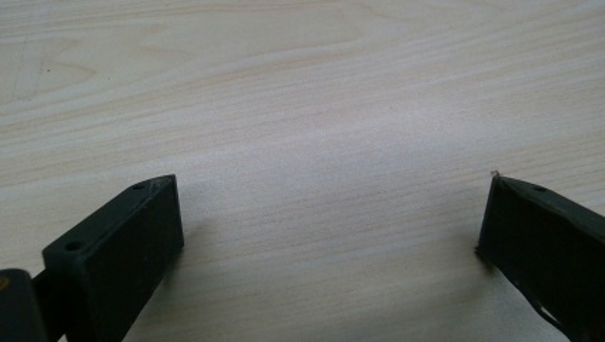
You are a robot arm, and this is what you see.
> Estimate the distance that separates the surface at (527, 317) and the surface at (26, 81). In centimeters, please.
The distance is about 20.7 cm.
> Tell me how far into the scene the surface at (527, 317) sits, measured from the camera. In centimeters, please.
Somewhere near 9.0 cm.
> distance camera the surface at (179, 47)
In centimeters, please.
It's roughly 14.0 cm from the lens.
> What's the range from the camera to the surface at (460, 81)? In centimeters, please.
Close to 12.8 cm.
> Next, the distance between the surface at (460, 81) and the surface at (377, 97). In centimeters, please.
That's roughly 3.6 cm.
